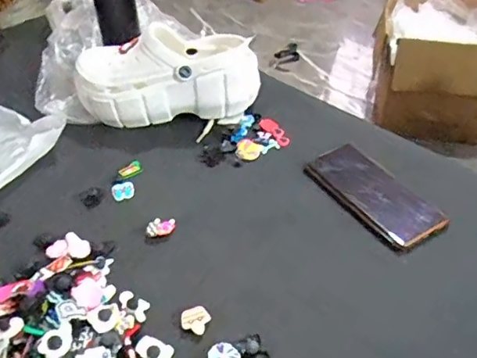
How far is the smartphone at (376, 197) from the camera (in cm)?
55.2
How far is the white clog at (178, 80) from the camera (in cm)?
66.4
